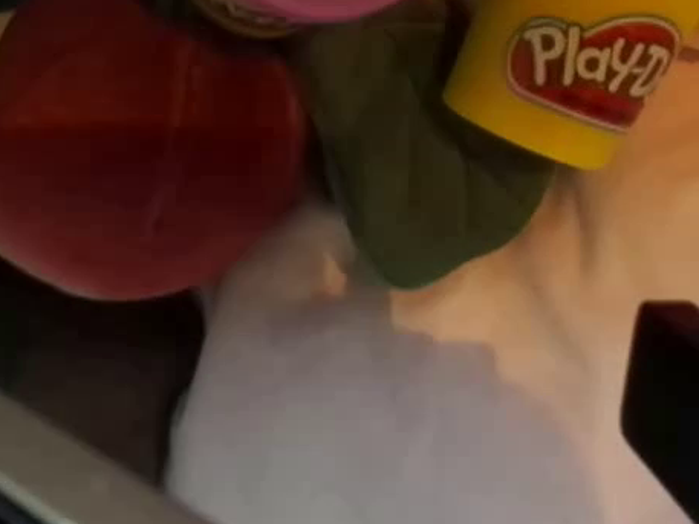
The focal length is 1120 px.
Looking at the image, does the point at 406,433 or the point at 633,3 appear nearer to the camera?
the point at 633,3

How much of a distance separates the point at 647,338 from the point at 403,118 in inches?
4.25

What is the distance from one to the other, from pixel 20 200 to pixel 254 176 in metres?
0.055

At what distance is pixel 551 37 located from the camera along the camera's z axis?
9.47 inches

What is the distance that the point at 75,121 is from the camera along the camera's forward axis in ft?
0.801

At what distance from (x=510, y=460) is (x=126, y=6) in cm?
14.4

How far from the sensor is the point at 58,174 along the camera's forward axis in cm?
24.5

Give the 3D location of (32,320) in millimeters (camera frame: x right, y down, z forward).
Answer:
(-81, 15, 281)

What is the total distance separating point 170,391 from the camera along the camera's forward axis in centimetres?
29.6

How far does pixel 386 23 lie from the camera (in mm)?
258

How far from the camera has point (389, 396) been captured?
0.945 ft

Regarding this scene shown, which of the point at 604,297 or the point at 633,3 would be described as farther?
the point at 604,297

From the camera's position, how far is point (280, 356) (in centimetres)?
28.7

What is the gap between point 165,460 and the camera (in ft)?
0.984

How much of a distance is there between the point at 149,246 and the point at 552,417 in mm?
107

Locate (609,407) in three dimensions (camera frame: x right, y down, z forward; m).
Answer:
(0.060, 0.034, 0.292)

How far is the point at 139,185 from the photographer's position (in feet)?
0.827

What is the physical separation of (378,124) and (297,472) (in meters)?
0.091

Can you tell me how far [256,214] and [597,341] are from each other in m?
0.088

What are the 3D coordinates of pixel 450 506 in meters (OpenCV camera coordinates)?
(0.023, 0.060, 0.293)
